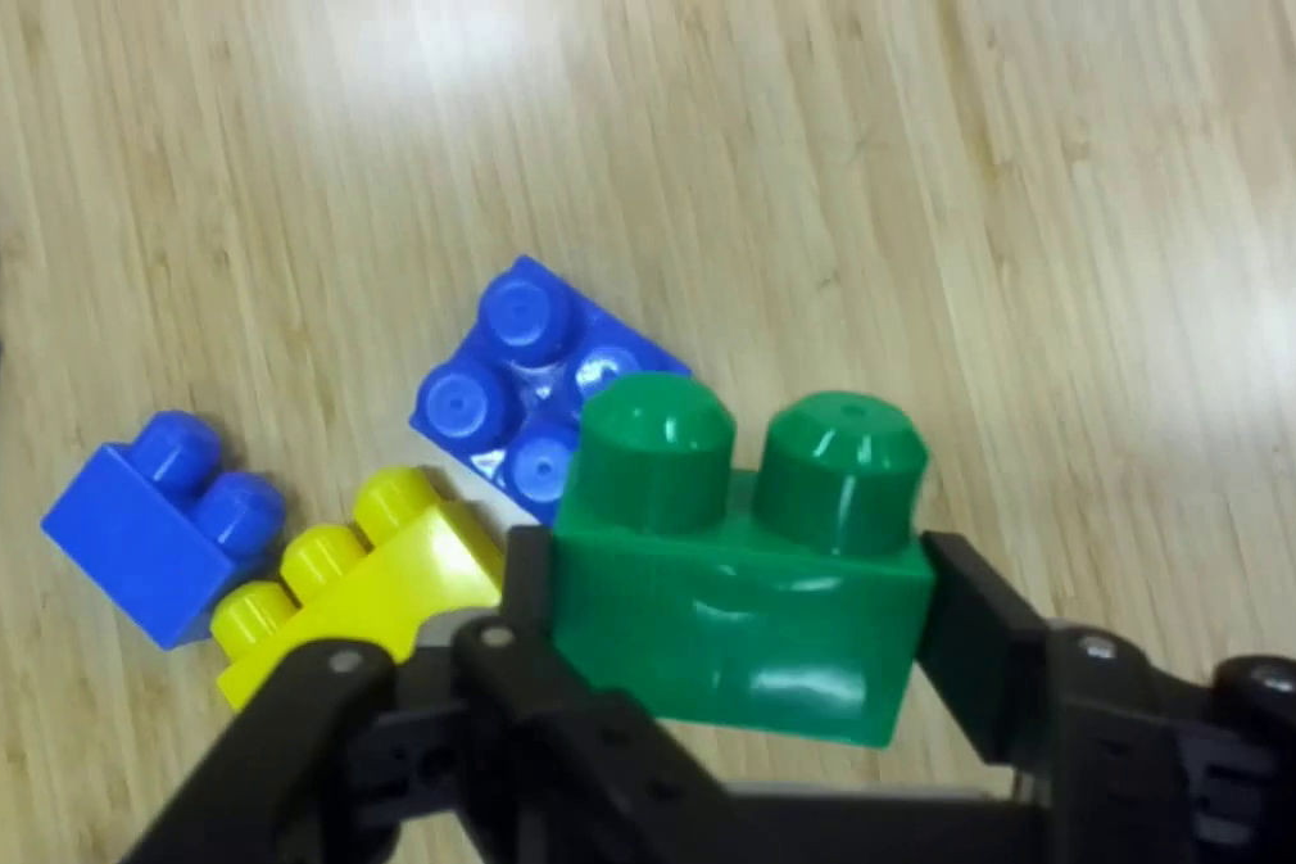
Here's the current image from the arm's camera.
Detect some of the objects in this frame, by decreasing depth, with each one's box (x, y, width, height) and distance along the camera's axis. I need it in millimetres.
blue toy block: [42, 411, 243, 237]; 308 mm
yellow toy block: [210, 467, 293, 243]; 291 mm
blue toy block: [411, 255, 279, 268]; 264 mm

